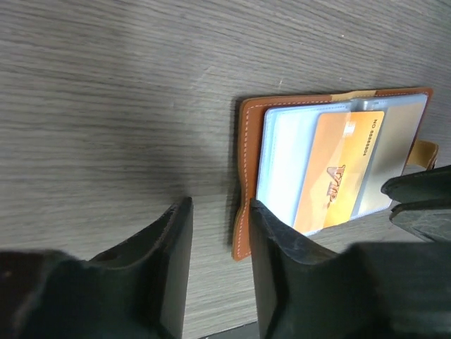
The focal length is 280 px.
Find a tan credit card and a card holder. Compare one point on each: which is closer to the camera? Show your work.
Tan credit card: at (345, 135), depth ≈ 17.2 cm
Card holder: at (252, 109), depth ≈ 14.1 cm
Comparison: 14.1 < 17.2
Closer: card holder
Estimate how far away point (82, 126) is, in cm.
11.4
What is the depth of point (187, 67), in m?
0.123
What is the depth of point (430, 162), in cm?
21.1
